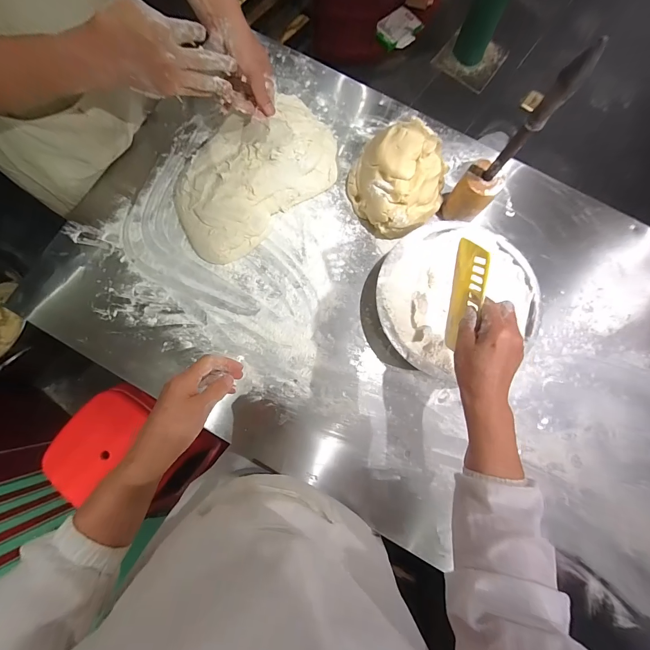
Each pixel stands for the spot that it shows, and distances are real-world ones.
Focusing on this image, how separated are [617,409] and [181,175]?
0.959m

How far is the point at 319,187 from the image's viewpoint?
663 millimetres

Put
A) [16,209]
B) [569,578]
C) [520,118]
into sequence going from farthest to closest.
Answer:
1. [520,118]
2. [16,209]
3. [569,578]

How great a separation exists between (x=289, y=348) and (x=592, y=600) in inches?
26.60

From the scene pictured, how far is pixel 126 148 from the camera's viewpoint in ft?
2.219

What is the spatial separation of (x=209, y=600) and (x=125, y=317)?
1.845ft

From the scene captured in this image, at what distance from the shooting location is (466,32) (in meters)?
1.614

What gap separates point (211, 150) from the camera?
2.114 ft

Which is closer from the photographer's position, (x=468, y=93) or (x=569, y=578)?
(x=569, y=578)

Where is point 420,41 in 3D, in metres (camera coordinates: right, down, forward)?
(0.495, -1.472, 1.671)

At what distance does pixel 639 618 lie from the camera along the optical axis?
55.5 centimetres

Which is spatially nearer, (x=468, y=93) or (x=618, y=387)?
(x=618, y=387)

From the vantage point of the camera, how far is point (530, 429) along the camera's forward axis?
23.57 inches

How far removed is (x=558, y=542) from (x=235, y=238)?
0.803 m

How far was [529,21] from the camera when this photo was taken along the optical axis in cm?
167.4

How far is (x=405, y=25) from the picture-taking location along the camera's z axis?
1593mm

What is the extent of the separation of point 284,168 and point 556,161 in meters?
1.483

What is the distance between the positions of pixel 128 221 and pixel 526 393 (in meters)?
0.854

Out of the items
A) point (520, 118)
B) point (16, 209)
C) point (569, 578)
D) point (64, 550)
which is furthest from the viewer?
point (520, 118)

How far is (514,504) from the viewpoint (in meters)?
0.323

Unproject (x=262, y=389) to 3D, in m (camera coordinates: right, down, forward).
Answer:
(-0.117, 0.121, 0.602)

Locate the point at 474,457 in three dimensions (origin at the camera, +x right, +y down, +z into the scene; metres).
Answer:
(0.167, 0.149, 0.362)
